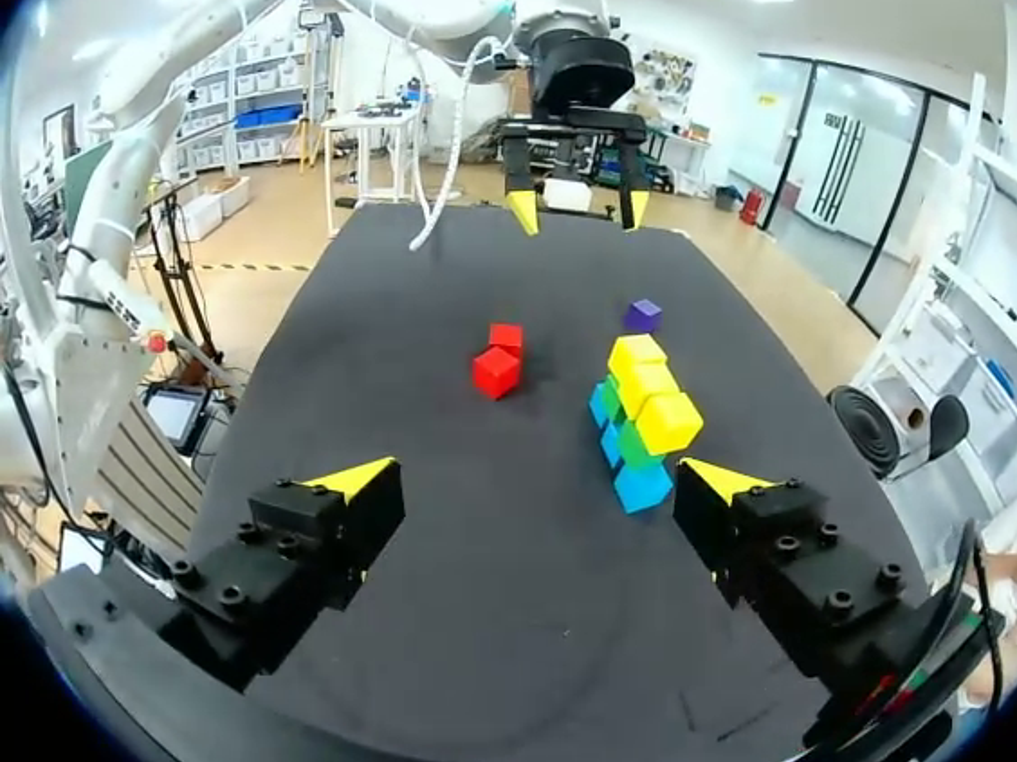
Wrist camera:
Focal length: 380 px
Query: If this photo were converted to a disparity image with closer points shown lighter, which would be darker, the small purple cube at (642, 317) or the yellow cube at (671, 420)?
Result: the small purple cube
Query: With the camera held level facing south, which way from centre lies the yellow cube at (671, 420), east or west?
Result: west
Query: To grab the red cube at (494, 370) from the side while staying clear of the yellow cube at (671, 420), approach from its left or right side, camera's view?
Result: left
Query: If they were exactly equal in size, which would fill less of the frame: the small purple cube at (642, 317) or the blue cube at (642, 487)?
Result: the small purple cube
